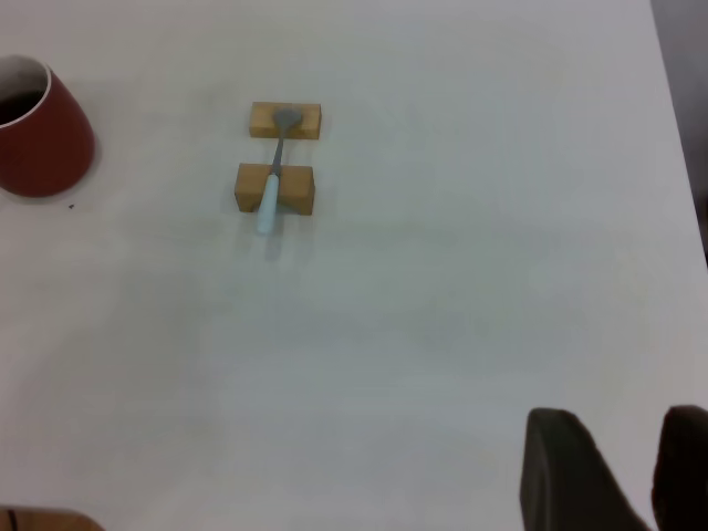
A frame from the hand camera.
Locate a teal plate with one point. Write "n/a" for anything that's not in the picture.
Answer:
n/a
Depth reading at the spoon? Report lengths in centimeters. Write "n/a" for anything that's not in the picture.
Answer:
53.0
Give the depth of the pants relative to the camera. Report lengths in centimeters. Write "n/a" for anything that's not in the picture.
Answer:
n/a
